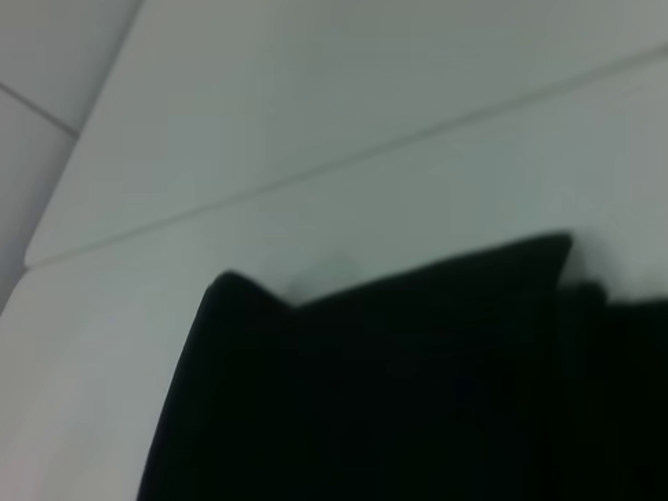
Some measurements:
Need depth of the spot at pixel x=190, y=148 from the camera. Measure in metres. 0.698 metres
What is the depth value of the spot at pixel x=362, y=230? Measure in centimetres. 46.6 centimetres
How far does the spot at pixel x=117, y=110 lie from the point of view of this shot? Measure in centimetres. 88.9 centimetres
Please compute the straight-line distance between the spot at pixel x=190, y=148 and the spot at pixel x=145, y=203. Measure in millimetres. 62 millimetres
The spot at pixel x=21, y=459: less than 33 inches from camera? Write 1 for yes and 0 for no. 1
